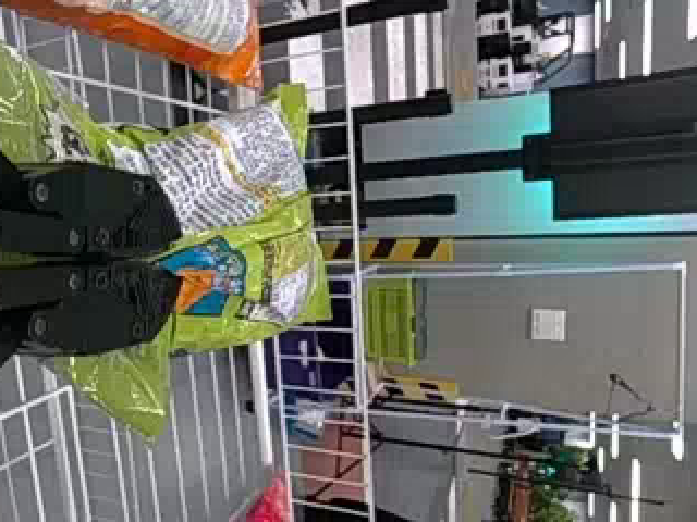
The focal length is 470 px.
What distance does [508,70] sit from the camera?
27.109 ft

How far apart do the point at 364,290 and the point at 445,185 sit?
0.597 meters

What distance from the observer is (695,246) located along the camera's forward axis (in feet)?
5.569

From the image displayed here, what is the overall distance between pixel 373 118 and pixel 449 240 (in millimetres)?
665

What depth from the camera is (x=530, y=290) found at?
6.154 ft

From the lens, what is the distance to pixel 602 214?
1.183 metres

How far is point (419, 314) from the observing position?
1.869 m

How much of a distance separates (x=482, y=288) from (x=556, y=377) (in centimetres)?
45.3

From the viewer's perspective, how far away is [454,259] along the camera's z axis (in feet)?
6.517

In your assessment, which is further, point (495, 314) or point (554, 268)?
point (495, 314)

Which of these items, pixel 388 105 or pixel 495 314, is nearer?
pixel 388 105

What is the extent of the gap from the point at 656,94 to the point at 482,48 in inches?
313.97

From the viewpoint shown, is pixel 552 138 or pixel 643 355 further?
pixel 643 355

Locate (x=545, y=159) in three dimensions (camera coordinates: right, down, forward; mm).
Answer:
(465, -240, 1116)

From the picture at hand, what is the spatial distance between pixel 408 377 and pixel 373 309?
0.492 m

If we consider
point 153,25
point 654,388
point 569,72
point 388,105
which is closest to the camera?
point 153,25

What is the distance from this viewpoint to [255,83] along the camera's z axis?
13.85 inches

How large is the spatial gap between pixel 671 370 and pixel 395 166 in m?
1.331

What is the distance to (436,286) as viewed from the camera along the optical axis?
200.4cm

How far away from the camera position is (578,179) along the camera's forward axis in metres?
1.143

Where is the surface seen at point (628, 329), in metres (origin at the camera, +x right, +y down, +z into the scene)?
(1.043, 0.256, 1.762)

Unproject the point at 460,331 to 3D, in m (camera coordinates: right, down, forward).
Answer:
(0.470, 0.297, 1.991)

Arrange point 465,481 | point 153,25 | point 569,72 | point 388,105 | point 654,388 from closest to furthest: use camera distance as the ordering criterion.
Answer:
point 153,25 < point 388,105 < point 654,388 < point 465,481 < point 569,72
